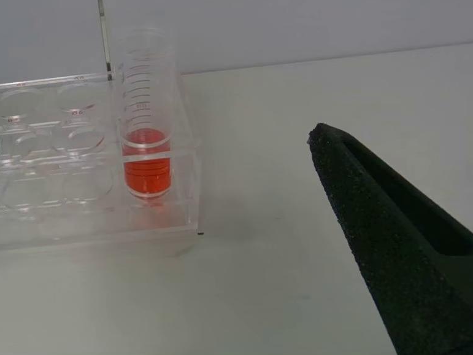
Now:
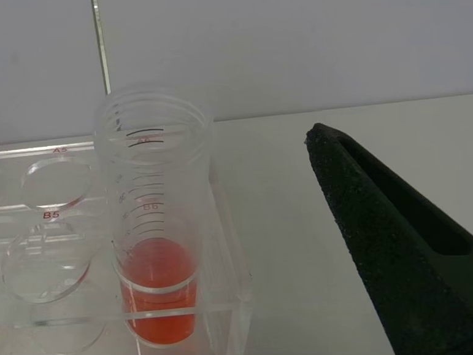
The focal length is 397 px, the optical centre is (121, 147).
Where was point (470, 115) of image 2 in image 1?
[381, 70]
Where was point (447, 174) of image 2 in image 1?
[358, 110]
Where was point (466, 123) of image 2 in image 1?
[378, 75]
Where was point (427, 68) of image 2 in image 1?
[349, 33]
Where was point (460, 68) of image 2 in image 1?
[373, 33]
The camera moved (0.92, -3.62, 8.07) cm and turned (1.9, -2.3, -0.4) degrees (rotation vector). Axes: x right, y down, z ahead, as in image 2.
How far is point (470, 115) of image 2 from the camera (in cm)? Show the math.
Same point in image 1: (381, 70)
Lens distortion: too large to triangulate
Depth by eye ≈ 28.3 cm
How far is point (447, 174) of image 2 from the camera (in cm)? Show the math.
Same point in image 1: (358, 110)
Lens distortion: small
Corrected for the turn = (358, 110) rotated by (-1.9, 2.3, 0.4) degrees = (380, 124)
Parallax in x = 380 − 447 = -67 px
Pixels from centre = 380 − 121 = 259 px
Depth = (focal length × move right − pixels from centre × move ahead) ÷ parallax = (397 × 0.92 − 259 × 8.07) ÷ (-67) = (365.24 − 2090.13) ÷ (-67) = -1724.89 ÷ (-67) = 25.7 cm
